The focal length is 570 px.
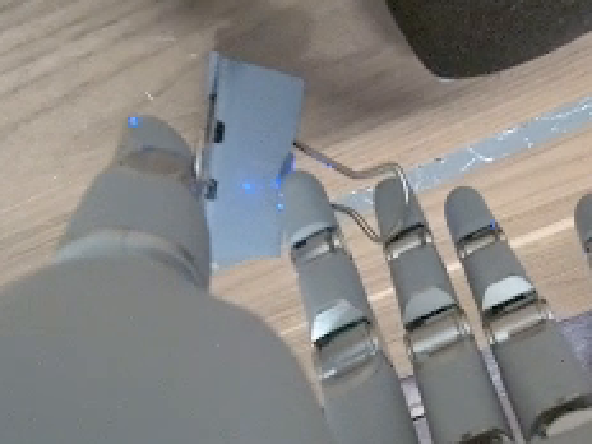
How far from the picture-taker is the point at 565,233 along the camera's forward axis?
1.107 feet

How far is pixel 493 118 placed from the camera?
0.24m

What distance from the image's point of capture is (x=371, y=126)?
0.787 ft

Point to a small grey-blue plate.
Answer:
(253, 154)

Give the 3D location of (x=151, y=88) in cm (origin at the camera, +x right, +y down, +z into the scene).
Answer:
(-4.4, -3.9, 21.3)

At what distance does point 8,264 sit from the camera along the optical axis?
0.915 feet

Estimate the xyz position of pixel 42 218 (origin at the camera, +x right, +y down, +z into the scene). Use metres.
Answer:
(-0.095, 0.001, 0.257)

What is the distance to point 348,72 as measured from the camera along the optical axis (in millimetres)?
216

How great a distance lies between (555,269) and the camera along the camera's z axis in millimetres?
378

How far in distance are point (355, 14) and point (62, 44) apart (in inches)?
3.44

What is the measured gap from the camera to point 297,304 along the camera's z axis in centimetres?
35.0

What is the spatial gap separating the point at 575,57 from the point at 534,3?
0.08 meters

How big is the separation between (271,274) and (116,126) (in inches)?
4.65

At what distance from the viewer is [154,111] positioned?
0.725 ft
